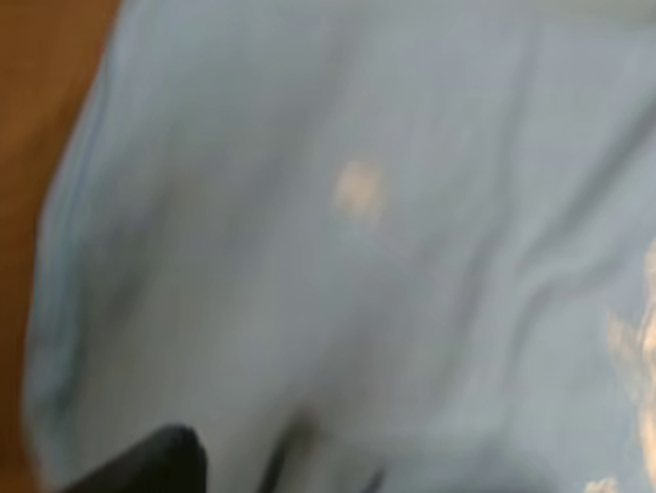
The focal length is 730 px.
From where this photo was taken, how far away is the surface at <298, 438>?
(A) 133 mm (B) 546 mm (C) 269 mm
C
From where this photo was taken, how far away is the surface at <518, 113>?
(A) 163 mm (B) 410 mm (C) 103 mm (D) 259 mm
D
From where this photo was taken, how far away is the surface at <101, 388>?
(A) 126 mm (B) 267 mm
B
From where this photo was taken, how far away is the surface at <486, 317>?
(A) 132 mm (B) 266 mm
B
